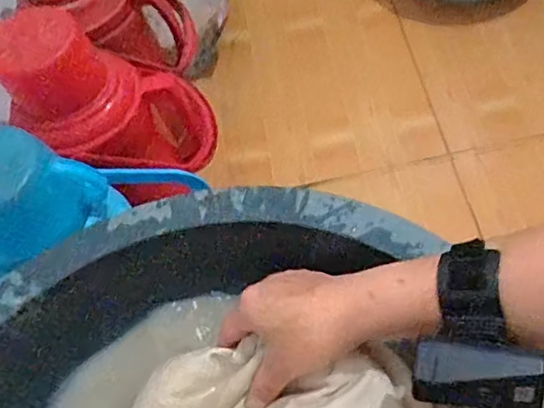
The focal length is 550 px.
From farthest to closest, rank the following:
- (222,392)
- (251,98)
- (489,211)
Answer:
1. (251,98)
2. (489,211)
3. (222,392)

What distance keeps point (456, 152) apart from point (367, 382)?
0.62 metres

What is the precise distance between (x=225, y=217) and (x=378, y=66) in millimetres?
669

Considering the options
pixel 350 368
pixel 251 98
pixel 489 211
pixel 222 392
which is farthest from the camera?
pixel 251 98

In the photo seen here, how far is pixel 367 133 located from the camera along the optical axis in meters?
0.93

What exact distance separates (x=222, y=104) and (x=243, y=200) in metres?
0.59

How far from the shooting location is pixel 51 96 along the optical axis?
0.66 meters

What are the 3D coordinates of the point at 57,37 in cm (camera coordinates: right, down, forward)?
(-22.7, -18.3, 63.9)

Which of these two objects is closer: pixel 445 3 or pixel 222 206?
pixel 222 206

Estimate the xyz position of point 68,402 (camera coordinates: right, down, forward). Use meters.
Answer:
(-0.159, 0.159, 0.487)

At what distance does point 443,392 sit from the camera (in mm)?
293

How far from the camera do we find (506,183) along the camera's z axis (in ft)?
2.86

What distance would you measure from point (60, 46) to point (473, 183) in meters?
0.62

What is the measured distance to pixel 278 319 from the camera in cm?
36.8

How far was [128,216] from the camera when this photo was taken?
458 mm

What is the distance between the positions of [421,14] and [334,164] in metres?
0.40

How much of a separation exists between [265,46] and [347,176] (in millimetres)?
338

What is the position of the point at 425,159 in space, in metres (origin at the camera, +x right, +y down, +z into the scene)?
(0.261, -0.075, 0.904)

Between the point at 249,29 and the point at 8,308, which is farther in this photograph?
the point at 249,29

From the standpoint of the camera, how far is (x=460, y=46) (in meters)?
1.01

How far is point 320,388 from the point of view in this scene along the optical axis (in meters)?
0.39

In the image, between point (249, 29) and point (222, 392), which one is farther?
point (249, 29)

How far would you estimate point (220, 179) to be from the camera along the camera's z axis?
0.89 m
